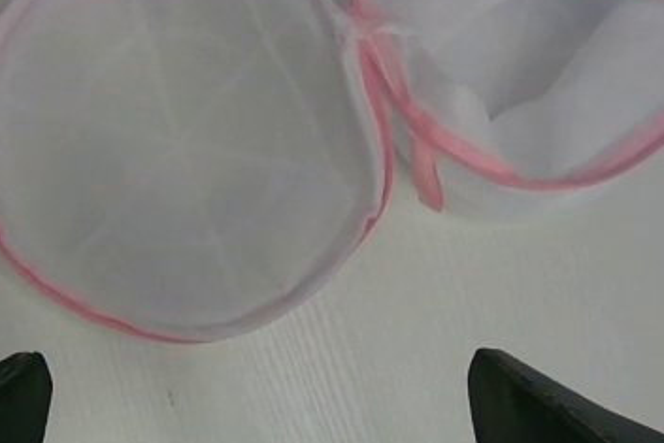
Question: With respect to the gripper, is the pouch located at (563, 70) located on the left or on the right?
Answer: right

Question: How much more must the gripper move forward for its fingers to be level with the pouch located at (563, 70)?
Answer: 22.4 cm

